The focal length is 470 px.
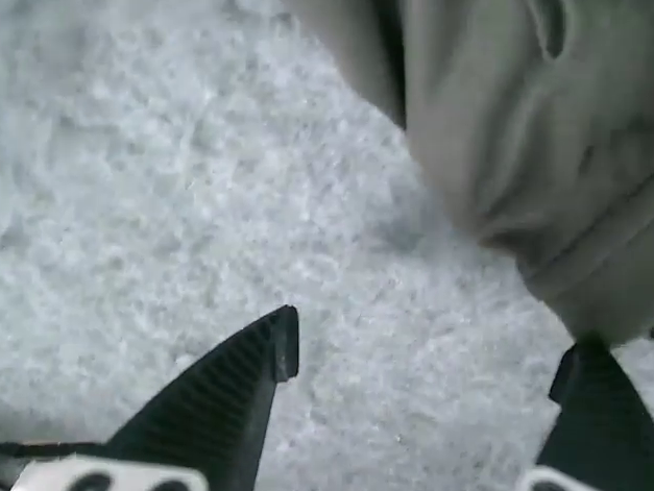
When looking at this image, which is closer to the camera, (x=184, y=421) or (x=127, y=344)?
(x=184, y=421)

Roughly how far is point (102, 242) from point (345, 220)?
85mm

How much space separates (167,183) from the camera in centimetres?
14.7

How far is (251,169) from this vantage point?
140 mm

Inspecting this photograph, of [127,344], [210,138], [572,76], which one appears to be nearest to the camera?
[572,76]

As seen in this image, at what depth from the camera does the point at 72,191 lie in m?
0.152

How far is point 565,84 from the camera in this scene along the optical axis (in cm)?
11.0

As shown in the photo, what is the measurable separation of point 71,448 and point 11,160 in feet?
0.535

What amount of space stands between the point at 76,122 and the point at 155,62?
0.033 meters

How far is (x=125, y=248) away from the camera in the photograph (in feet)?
0.534

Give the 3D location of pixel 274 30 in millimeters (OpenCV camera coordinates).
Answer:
(-13, -54, 118)

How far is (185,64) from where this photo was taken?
125 mm

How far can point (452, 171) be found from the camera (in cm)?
12.4

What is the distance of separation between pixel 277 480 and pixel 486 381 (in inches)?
4.73

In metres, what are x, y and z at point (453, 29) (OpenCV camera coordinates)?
(0.028, -0.048, 0.106)

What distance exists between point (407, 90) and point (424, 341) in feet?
0.307

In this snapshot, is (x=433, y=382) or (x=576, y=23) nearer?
(x=576, y=23)

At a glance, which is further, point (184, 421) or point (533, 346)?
point (533, 346)

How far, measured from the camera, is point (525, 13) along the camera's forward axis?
102 mm

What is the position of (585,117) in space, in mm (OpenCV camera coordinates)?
(62, -31, 114)

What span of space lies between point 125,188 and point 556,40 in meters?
0.125

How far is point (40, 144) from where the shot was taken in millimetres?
143

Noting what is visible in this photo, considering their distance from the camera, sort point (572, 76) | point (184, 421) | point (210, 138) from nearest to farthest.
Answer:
point (184, 421) → point (572, 76) → point (210, 138)
